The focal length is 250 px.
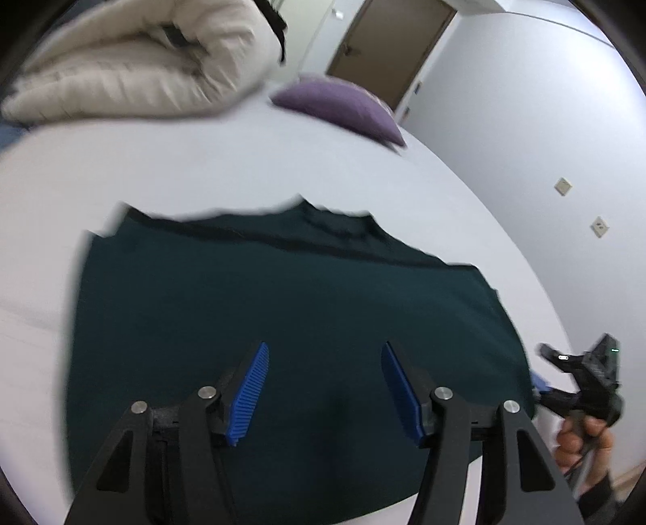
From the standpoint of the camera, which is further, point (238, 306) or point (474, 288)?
point (474, 288)

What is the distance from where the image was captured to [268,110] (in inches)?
20.42

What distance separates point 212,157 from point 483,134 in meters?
1.935

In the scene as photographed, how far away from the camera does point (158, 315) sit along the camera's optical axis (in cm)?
13.5

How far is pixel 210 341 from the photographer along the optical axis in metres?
0.141

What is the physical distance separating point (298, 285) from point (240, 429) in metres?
0.136

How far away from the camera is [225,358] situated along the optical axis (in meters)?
0.139

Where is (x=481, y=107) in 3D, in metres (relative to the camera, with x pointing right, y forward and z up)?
(1.255, 1.295, 1.352)

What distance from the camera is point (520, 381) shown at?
0.706 ft

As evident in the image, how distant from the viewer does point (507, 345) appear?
24.5cm

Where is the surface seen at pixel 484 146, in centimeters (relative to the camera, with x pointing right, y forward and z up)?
(118.6, 133.3, 96.3)

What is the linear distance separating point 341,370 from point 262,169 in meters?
0.276

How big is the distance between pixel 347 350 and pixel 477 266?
1.073 ft

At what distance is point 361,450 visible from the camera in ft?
0.423

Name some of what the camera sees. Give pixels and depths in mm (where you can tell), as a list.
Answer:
- wall (525, 121)
- rolled cream duvet (133, 61)
- white bed sheet (101, 170)
- purple pillow (343, 105): 568 mm
- dark teal garment (283, 315): 174 mm
- brown door (388, 45)

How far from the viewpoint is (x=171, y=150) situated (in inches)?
10.50

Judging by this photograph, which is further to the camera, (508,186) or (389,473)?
(508,186)

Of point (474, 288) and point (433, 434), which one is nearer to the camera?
point (433, 434)
